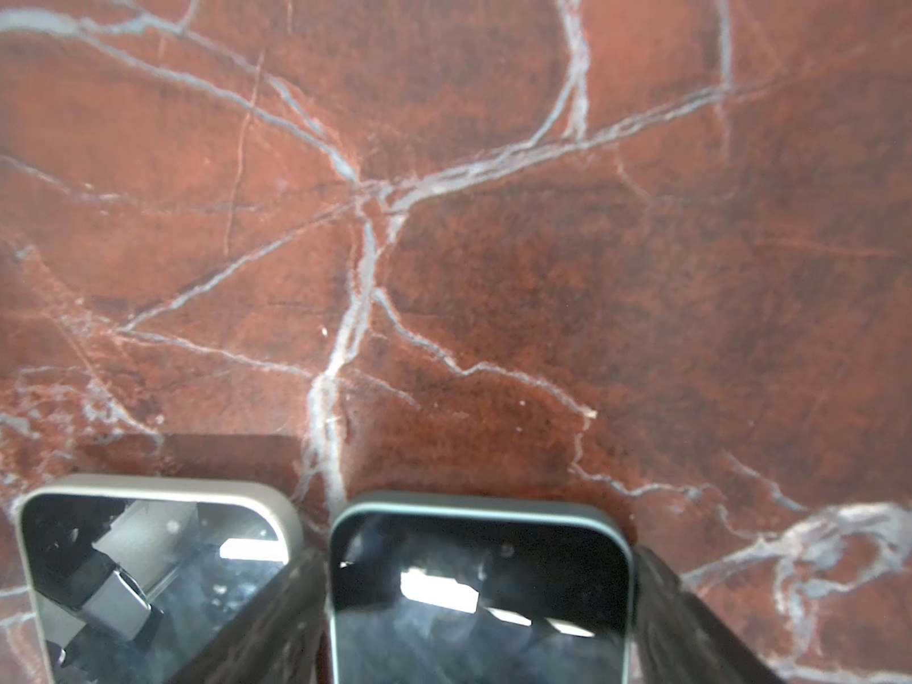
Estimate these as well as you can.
[request] If crop_x is updated from the teal-edged phone seen at <477, 593>'s center x to the beige-edged phone seen at <154, 563>'s center x, does the crop move toward the left or right?
[reply] Left.
[request] If a cover slid in from the right edge of the image, would the teal-edged phone seen at <477, 593> be hidden after or before the beige-edged phone seen at <154, 563>?
[reply] Before.
